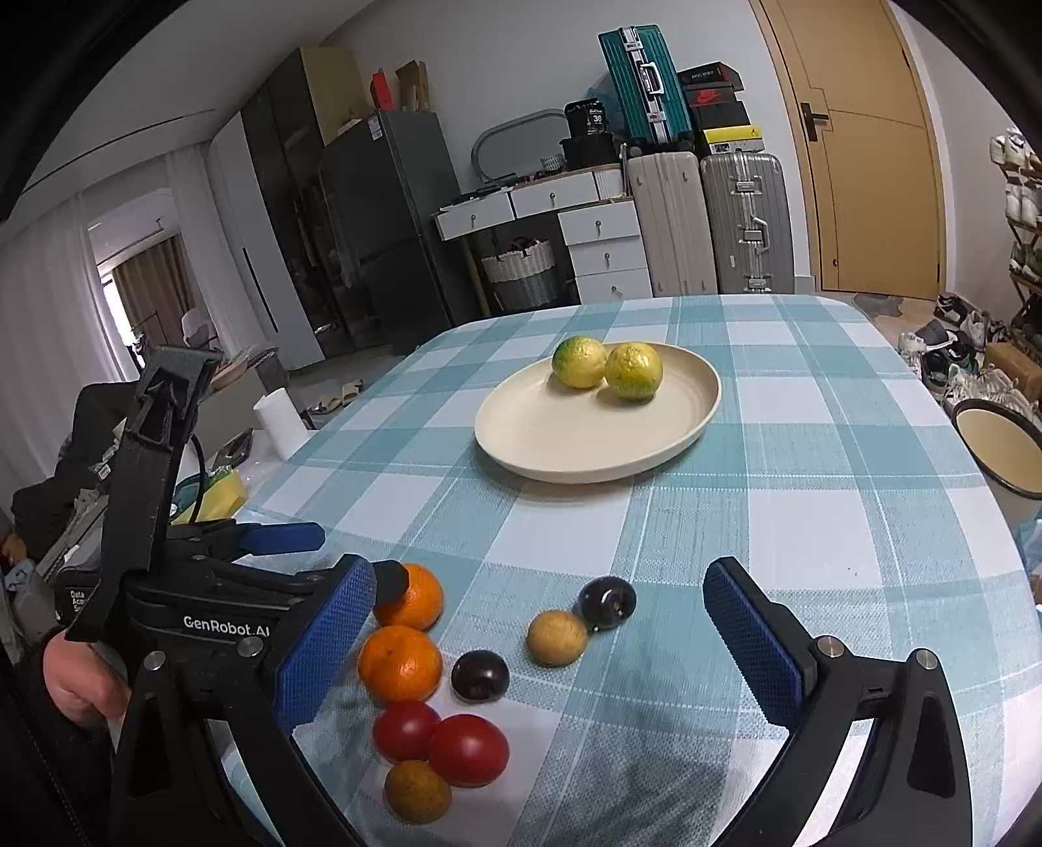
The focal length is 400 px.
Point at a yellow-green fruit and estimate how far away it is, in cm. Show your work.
Position in the image: (580, 357)
Edges: (574, 387), (582, 336)
Size in the image = √((582 - 574)² + (387 - 336)²) = 52 px
Physical size ≈ 5.1 cm
Depth = focal length × physical size / size in the image = 400 × 5.1 / 52 = 39.2 cm
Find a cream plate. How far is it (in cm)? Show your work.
Position in the image: (548, 430)
Edges: (475, 434), (719, 399)
Size in the image = √((719 - 475)² + (434 - 399)²) = 246 px
Physical size ≈ 20.6 cm
Depth = focal length × physical size / size in the image = 400 × 20.6 / 246 = 33.5 cm
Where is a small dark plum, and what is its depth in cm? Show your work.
Position in the image: (605, 604)
Edges: (581, 618), (631, 585)
Size in the image = √((631 - 581)² + (618 - 585)²) = 60 px
Physical size ≈ 2.9 cm
Depth = focal length × physical size / size in the image = 400 × 2.9 / 60 = 19.3 cm
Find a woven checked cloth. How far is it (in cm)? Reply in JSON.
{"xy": [830, 474], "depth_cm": 22.5}
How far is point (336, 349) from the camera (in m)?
3.069
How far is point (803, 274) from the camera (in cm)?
183.8
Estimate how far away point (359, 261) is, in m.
2.380
